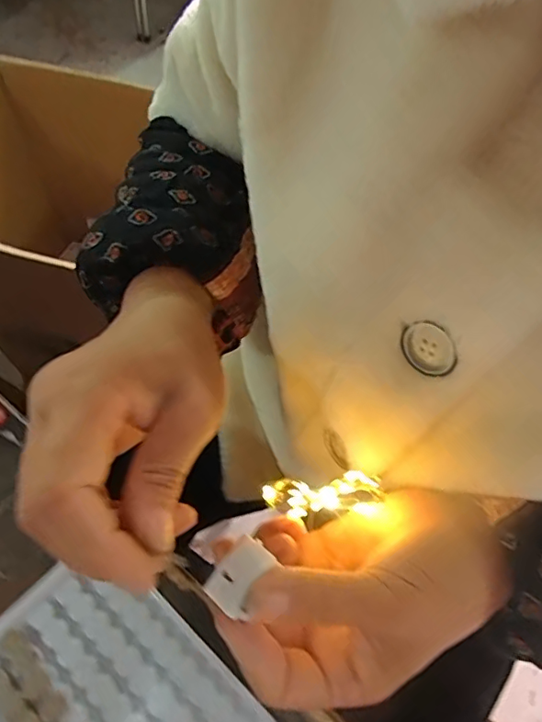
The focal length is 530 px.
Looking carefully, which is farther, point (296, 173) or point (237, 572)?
point (296, 173)

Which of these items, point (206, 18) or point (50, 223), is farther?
point (50, 223)

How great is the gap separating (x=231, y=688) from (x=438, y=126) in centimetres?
25.9

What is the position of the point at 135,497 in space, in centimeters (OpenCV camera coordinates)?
(-5.1, 5.1, 19.9)

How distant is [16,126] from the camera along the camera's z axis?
839mm

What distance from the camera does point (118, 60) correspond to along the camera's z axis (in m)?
1.632

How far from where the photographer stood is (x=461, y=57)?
0.556 feet

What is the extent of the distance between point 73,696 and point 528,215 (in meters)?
0.280

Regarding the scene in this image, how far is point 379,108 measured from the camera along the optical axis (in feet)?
0.624

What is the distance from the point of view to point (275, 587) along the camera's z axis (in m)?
0.198

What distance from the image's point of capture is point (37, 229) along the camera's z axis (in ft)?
3.195

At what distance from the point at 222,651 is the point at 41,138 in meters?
0.876

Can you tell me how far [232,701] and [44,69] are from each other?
895 millimetres

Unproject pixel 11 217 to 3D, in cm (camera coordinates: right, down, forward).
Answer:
(-45.0, -24.9, 92.1)

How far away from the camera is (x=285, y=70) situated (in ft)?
0.711

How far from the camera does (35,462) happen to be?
173 mm

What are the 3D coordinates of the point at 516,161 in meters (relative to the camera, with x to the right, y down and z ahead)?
(0.079, -0.064, 0.170)

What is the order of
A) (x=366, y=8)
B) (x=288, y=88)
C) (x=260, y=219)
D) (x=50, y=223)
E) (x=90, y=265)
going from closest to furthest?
(x=366, y=8), (x=288, y=88), (x=260, y=219), (x=90, y=265), (x=50, y=223)

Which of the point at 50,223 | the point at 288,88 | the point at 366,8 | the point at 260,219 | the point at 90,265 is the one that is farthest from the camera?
the point at 50,223

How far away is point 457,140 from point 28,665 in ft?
0.963

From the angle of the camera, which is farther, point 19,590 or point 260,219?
point 19,590

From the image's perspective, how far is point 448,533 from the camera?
0.753 feet

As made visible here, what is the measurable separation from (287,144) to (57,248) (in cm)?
91.1
